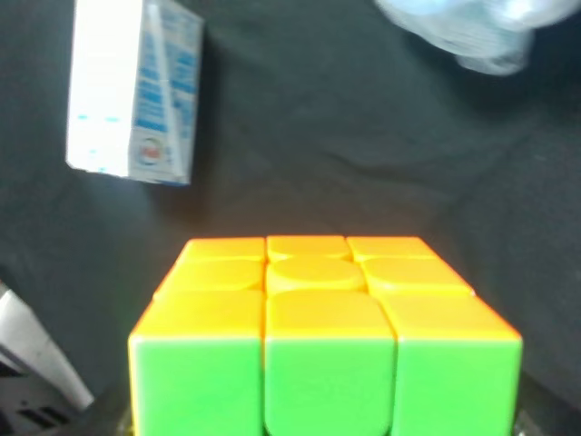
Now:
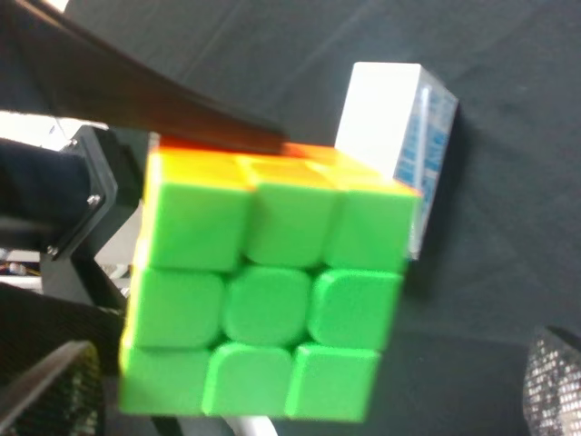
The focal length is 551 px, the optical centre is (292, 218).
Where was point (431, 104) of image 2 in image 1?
[165, 22]
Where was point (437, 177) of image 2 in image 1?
[195, 100]
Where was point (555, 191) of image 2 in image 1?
[294, 101]
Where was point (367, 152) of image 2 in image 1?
[104, 74]
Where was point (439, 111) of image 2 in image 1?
[179, 29]
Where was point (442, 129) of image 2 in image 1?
[188, 49]
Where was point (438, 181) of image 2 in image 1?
[198, 103]
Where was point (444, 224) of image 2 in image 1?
[206, 146]
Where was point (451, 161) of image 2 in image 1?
[205, 82]
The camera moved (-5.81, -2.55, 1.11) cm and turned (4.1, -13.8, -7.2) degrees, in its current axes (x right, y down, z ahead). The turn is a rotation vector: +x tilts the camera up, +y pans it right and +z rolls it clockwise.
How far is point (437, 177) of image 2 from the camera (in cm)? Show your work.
Same point in image 1: (195, 100)
Lens distortion: small
Without the rotation = (195, 100) rotated by (-4.1, 13.8, 7.2) degrees = (342, 139)
Disparity in x = 342 - 437 = -95 px
Pixels from centre = 342 - 292 = 50 px
Depth = (focal length * move right - pixels from centre * move ahead) / disparity = (551 * (-5.81) - 50 * 1.11) / (-95) = (-3201.31 - 55.5) / (-95) = -3256.81 / (-95) = 34.3 cm
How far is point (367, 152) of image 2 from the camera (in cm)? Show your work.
Same point in image 1: (104, 74)
Lens distortion: small
Without the rotation = (104, 74) rotated by (-4.1, 13.8, 7.2) degrees = (261, 108)
Disparity in x = 261 - 367 = -106 px
Pixels from centre = 261 - 292 = -31 px
Depth = (focal length * move right - pixels from centre * move ahead) / disparity = (551 * (-5.81) - (-31) * 1.11) / (-106) = (-3201.31 - (-34.41)) / (-106) = -3166.9 / (-106) = 29.9 cm
